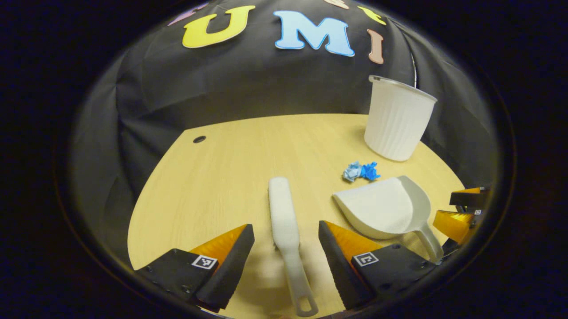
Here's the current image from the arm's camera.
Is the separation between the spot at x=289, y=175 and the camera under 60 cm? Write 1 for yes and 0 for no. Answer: 1
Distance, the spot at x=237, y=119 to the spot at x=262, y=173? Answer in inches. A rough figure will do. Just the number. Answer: 16
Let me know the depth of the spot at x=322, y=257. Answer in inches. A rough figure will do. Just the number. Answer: 7
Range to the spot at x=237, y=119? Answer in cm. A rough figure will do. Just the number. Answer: 60
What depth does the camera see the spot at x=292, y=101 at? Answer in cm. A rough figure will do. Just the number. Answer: 58
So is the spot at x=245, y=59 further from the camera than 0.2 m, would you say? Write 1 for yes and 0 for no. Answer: 1
